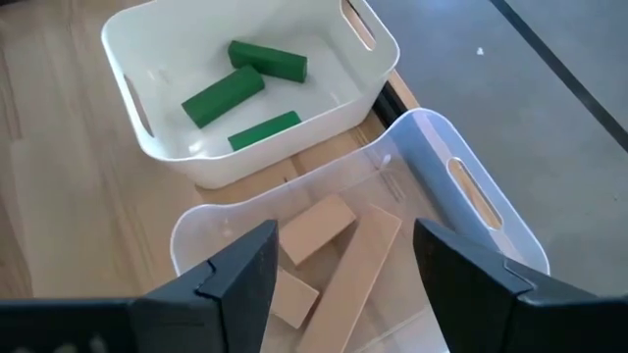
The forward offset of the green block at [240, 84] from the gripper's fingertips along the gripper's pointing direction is 21.6cm.
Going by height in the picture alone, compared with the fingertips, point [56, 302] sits lower.
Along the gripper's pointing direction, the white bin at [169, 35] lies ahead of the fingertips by 20.9cm.
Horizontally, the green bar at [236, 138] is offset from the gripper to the left.
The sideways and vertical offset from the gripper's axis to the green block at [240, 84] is 8.5cm left and 3.2cm up.
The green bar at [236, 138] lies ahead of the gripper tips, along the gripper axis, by 17.1cm.
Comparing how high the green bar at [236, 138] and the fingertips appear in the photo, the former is higher.
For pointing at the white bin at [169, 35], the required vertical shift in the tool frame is up.
